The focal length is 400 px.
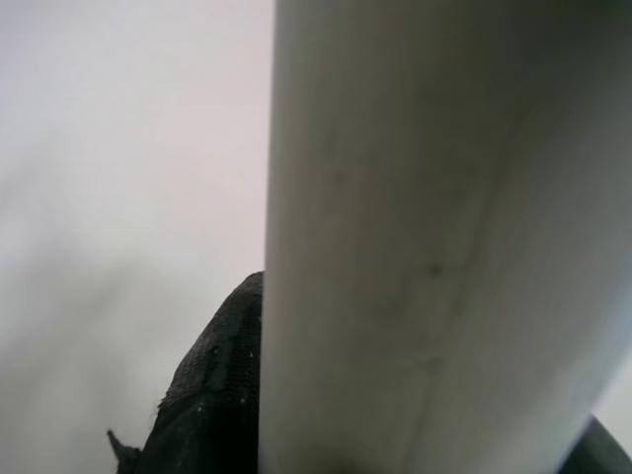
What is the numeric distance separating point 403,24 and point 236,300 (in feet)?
0.237

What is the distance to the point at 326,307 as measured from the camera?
6.8 cm

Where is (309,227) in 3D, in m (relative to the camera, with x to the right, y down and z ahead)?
(-0.002, -0.002, 0.093)

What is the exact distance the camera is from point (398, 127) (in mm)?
88

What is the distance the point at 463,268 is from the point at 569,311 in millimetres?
24

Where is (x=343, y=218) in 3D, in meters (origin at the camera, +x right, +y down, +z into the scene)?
(0.005, -0.004, 0.090)

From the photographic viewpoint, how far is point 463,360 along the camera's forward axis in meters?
0.066

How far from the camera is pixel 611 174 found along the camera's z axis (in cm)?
6.5

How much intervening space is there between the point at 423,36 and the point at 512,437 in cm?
8.2

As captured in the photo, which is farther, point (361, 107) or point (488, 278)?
point (361, 107)

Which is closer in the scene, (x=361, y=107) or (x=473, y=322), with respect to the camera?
(x=473, y=322)

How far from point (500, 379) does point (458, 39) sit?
0.055 metres

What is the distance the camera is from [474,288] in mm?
65

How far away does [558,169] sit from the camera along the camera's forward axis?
0.062 meters

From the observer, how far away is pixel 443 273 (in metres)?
0.065

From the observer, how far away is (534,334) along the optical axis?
68 millimetres

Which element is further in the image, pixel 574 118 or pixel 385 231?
pixel 385 231

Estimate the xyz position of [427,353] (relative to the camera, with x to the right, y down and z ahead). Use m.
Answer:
(0.017, 0.019, 0.065)

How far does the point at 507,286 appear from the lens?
65 mm

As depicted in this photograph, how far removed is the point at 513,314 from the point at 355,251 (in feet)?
0.108

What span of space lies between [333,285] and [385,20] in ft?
0.220
